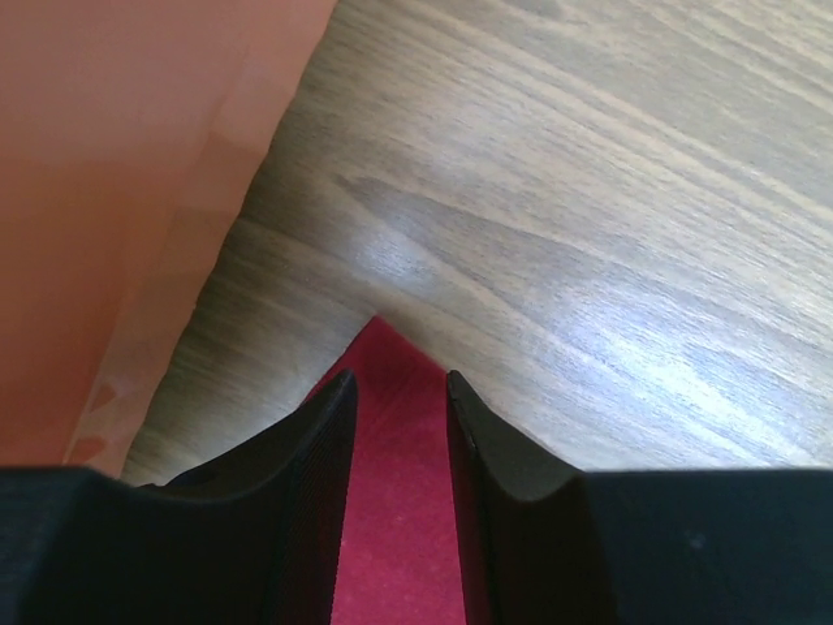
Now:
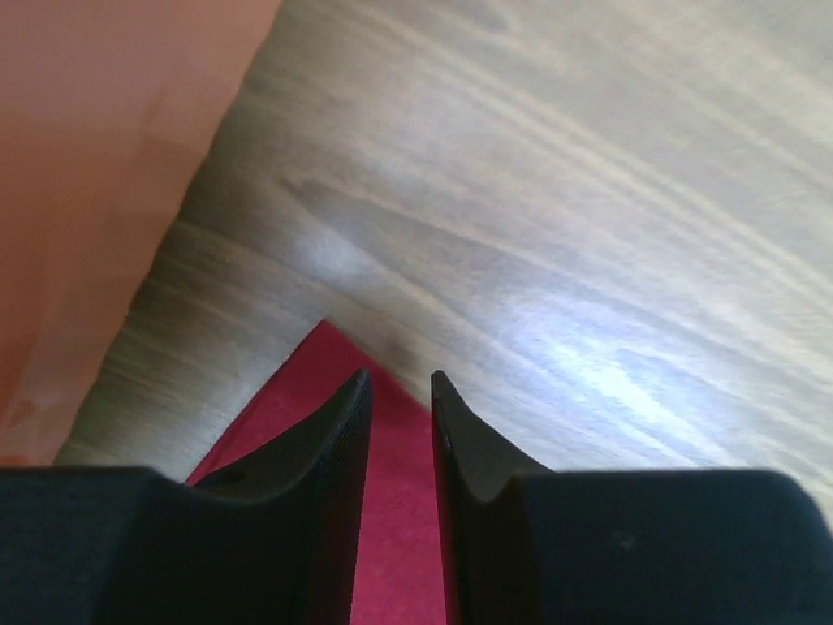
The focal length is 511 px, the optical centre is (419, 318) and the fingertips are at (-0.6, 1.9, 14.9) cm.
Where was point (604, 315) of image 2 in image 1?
[668, 308]
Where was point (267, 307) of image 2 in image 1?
[324, 302]
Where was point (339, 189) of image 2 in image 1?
[393, 184]
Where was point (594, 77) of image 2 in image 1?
[655, 59]
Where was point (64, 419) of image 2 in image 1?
[139, 408]
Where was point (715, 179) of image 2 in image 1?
[791, 160]
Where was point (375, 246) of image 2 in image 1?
[430, 240]
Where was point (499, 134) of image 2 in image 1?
[554, 124]
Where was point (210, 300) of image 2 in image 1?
[269, 295]
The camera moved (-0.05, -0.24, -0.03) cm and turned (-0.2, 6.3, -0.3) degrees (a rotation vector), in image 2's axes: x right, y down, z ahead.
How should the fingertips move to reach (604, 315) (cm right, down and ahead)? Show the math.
Same point in image 1: (668, 308)
Lens distortion: small
With the camera's turn undone = (668, 308) rotated by (0.2, -6.3, 0.3) degrees = (602, 308)
Parallax in y = 308 - 315 = -7 px, too small to triangulate
Estimated depth ≈ 16.8 cm
Right of the camera = (x - centre x) * depth / focal length = (604 - 419) * 16.8 / 511 = 6.1 cm
Down from the camera = (y - centre y) * depth / focal length = (315 - 318) * 16.8 / 511 = -0.1 cm
From the fingertips = (right, down, depth) - fingertips = (6.1, -0.1, 16.8) - (-0.6, 1.9, 14.9) = (6.7, -2.0, 1.9) cm
Between the fingers? no
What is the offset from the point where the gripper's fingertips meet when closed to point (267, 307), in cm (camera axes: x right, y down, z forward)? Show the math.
Same point in image 1: (324, 302)
Lens distortion: small
With the camera's turn undone = (324, 302) rotated by (0.2, -6.3, 0.3) degrees = (264, 299)
Parallax in y = 299 - 307 = -8 px, too small to triangulate
Estimated depth ≈ 16.2 cm
Right of the camera = (x - centre x) * depth / focal length = (267 - 419) * 16.2 / 511 = -4.8 cm
Down from the camera = (y - centre y) * depth / focal length = (307 - 318) * 16.2 / 511 = -0.3 cm
From the fingertips = (right, down, depth) - fingertips = (-4.8, -0.3, 16.2) - (-0.6, 1.9, 14.9) = (-4.2, -2.2, 1.3) cm
Between the fingers? no
